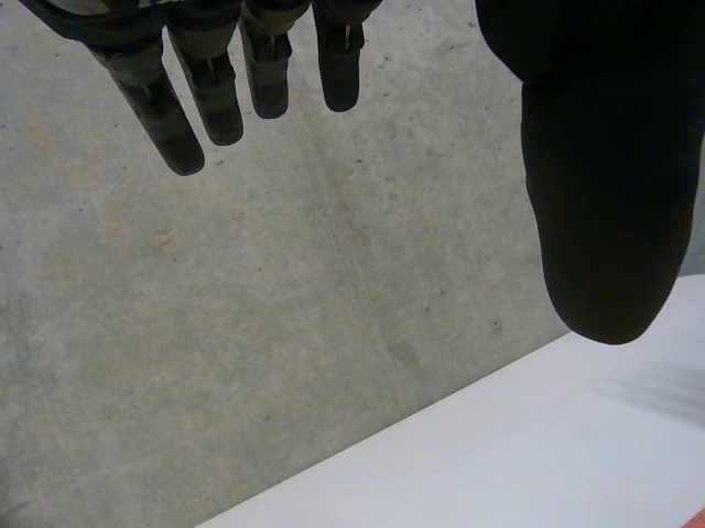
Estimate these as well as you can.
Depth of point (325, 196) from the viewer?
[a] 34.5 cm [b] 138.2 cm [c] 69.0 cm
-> c
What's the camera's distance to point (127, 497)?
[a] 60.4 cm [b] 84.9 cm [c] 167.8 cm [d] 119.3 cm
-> a
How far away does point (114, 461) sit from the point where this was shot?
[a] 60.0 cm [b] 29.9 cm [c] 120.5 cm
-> a
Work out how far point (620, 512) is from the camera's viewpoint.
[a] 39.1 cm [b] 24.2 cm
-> a
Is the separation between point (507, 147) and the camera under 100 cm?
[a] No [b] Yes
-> b
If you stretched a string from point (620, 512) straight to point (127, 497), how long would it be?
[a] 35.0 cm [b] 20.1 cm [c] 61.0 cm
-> c
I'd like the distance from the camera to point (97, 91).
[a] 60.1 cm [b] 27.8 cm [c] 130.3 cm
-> a
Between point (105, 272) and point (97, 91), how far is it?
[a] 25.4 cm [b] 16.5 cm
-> a
